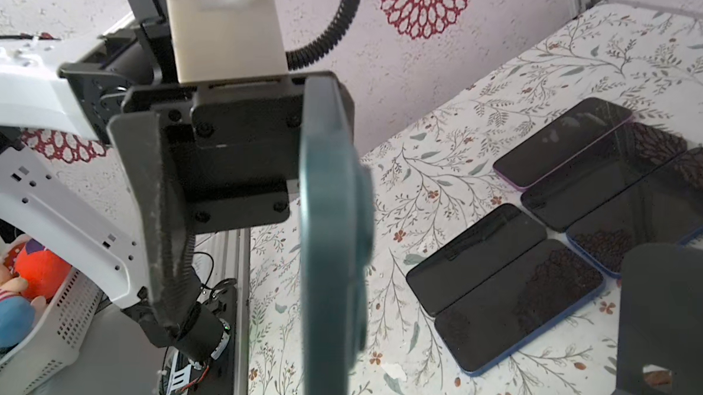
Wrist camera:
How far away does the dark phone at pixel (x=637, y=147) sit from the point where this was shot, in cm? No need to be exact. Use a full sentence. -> The range from the camera to the dark phone at pixel (x=637, y=147) is 42 centimeters.
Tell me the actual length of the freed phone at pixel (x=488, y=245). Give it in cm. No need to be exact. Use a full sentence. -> End to end, the freed phone at pixel (x=488, y=245) spans about 15 centimeters.
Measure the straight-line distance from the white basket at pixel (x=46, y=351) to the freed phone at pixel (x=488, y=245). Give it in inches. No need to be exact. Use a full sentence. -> Measured in 3D, the distance from the white basket at pixel (x=46, y=351) to the freed phone at pixel (x=488, y=245) is 31 inches.
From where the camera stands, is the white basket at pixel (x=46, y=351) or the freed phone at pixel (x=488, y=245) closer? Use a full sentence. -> Weighing the white basket at pixel (x=46, y=351) against the freed phone at pixel (x=488, y=245) for camera distance, the nearer is the freed phone.
